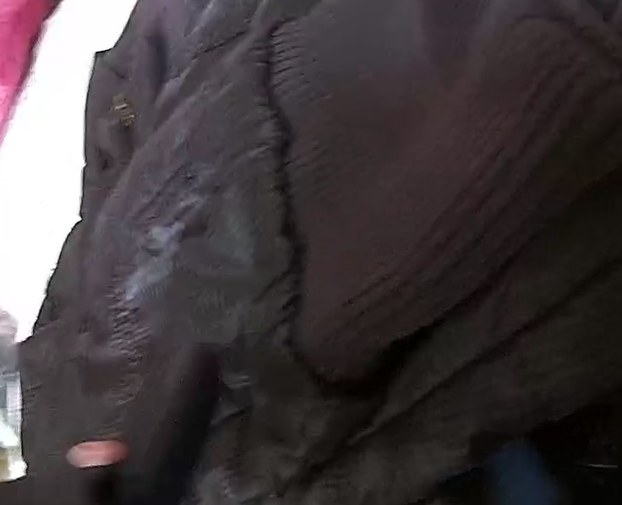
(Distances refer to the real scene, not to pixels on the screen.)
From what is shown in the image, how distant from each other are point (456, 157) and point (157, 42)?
0.891 feet

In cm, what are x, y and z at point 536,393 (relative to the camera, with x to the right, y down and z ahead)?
(4.0, 2.6, 8.5)

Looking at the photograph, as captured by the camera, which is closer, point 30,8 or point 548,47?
point 548,47

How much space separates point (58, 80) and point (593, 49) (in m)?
0.55

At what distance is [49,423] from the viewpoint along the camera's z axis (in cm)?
29.2

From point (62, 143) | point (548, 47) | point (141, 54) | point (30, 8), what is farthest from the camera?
point (30, 8)

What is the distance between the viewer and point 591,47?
0.06 meters

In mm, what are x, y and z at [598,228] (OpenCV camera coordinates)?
(44, -3, 71)

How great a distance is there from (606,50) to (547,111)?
13mm

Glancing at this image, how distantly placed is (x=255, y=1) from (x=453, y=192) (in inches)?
6.51

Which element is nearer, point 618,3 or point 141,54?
point 618,3

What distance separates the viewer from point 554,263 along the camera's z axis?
7.7 centimetres

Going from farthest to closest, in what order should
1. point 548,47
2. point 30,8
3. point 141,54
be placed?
point 30,8
point 141,54
point 548,47

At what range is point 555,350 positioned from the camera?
0.08 m

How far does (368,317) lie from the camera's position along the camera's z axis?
0.316 feet

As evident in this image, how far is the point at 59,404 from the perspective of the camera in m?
0.28

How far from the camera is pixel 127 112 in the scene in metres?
0.31

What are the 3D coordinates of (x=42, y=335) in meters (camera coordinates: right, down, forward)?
(-0.211, 0.068, 0.367)

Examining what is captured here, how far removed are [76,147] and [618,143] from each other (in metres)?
0.50

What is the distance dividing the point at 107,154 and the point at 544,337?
12.57 inches

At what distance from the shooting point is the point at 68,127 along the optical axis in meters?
0.48

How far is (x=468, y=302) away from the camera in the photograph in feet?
0.29

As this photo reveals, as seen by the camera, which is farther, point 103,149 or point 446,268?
point 103,149
